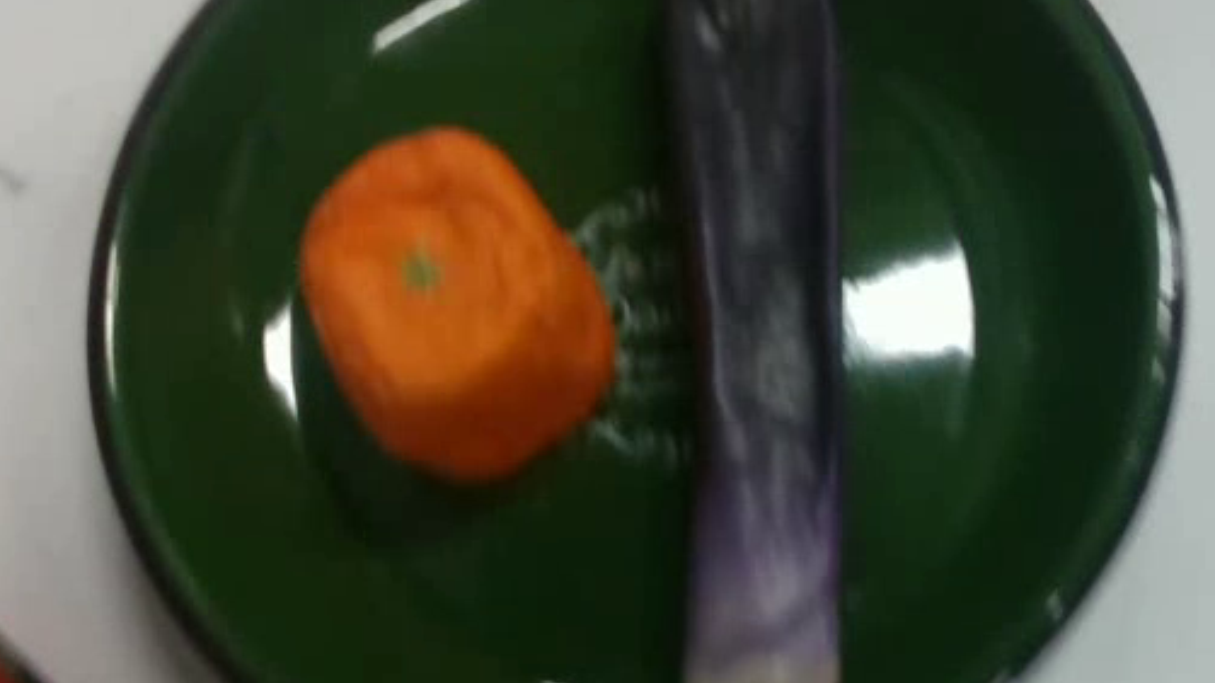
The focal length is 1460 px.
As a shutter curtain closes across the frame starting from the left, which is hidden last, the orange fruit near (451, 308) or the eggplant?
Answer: the eggplant
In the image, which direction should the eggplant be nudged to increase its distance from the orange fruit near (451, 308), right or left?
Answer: right
